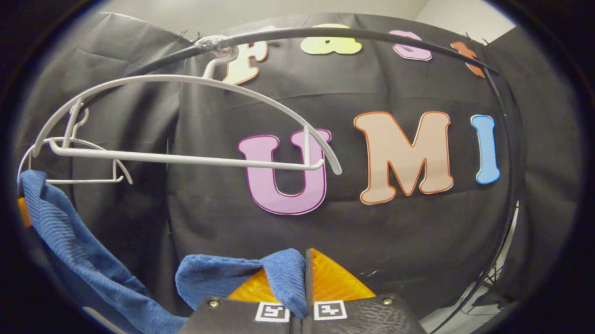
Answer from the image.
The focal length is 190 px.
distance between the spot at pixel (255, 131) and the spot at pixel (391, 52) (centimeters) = 66.9
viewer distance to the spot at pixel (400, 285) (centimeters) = 50.2
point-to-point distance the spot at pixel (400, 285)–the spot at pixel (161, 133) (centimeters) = 111.8
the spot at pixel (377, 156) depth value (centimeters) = 54.7
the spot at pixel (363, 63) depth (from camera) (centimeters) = 58.1
